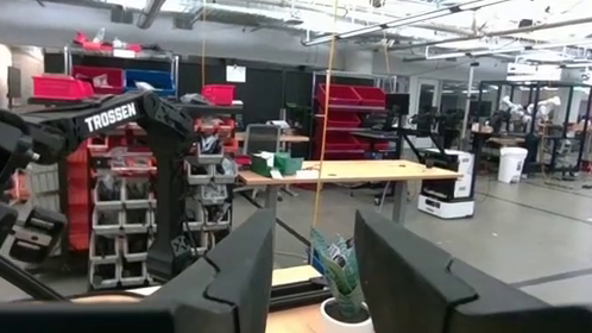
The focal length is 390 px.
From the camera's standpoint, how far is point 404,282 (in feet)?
0.240

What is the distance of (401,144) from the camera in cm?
477.6

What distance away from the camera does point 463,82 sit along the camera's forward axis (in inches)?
224.03

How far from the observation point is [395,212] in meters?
3.295

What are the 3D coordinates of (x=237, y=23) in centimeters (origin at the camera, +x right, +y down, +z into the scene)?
(-80.1, -193.8, 512.3)

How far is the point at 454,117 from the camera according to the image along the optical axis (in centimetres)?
506.5

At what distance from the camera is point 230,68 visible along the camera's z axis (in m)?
5.056

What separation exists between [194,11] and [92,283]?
3.959 meters

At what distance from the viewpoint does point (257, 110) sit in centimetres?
517.5

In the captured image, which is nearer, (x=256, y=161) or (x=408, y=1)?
(x=256, y=161)

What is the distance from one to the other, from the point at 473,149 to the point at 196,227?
379.2 cm

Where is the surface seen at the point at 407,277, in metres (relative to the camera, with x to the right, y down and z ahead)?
(0.020, 0.020, 0.072)

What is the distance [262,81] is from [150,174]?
3.210m

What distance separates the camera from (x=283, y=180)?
2477mm

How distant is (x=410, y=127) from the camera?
4911 mm

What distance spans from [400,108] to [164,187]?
15.159ft

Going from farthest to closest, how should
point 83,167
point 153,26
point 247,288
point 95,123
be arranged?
point 153,26
point 83,167
point 95,123
point 247,288

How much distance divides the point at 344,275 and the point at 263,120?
4.639 m

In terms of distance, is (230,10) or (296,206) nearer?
(296,206)

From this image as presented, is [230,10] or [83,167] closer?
[83,167]

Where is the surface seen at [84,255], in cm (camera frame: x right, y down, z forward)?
(-138.8, 58.3, 245.2)

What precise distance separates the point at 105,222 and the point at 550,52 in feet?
19.949

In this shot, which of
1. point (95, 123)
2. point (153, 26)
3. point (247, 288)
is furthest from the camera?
point (153, 26)
